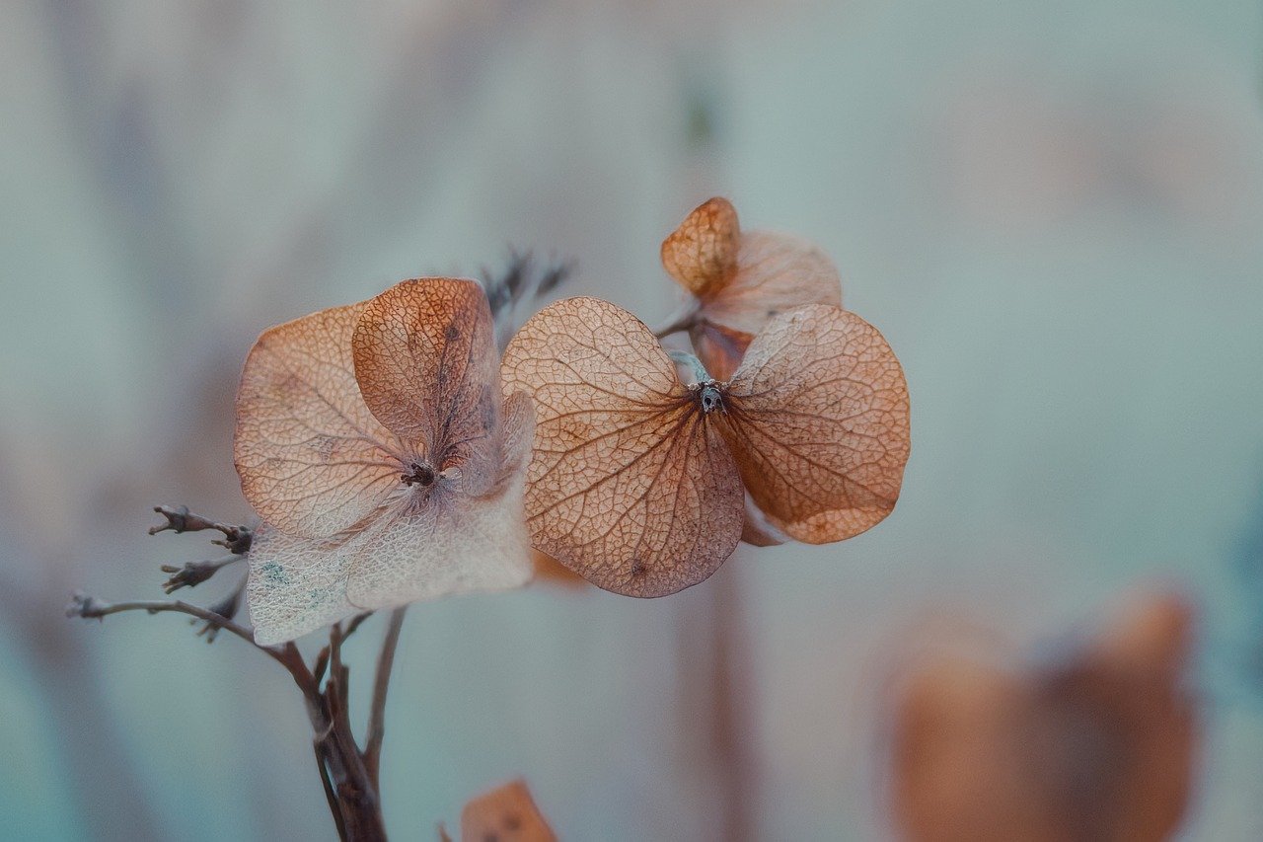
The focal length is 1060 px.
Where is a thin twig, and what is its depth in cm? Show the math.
Position in the image: (177, 606)
Opposite edges: (73, 598), (306, 669)
Size in the image = sqrt((306 - 73)**2 + (669 - 598)**2) = 244 px
Actual size ~ 1.9 cm
Depth = focal length * actual size / size in the image = 1060 * 1.9 / 244 = 8.3 cm
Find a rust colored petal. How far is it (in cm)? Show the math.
Position in the image: (621, 453)
Opposite edges: (555, 306), (679, 589)
Size in the image = sqrt((679 - 555)**2 + (589 - 306)**2) = 309 px
Actual size ~ 2.5 cm
Depth = focal length * actual size / size in the image = 1060 * 2.5 / 309 = 8.6 cm
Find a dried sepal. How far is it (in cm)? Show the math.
Position in the image: (419, 465)
Opposite edges: (334, 620), (440, 278)
Size in the image = sqrt((440 - 334)**2 + (620 - 278)**2) = 358 px
Actual size ~ 2.9 cm
Depth = focal length * actual size / size in the image = 1060 * 2.9 / 358 = 8.6 cm
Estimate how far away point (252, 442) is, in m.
0.089
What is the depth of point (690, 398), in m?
0.087
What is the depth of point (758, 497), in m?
0.091
